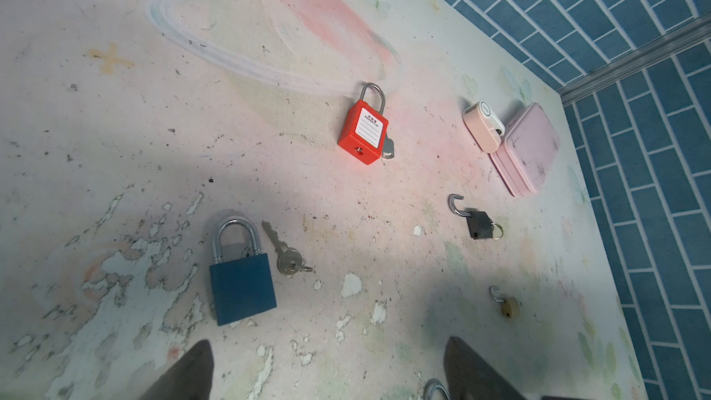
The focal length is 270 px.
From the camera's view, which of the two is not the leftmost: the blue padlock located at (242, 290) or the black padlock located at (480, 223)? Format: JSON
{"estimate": "the black padlock"}
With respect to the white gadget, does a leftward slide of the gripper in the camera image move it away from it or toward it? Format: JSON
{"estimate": "away from it"}
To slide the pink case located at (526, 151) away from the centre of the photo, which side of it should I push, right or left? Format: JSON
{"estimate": "left"}
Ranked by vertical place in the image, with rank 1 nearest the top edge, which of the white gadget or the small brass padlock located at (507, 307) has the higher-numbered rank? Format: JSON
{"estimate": "the small brass padlock"}
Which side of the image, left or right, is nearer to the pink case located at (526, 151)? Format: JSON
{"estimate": "right"}
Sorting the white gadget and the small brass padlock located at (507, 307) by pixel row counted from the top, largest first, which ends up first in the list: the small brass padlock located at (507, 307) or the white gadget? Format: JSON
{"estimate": "the small brass padlock"}
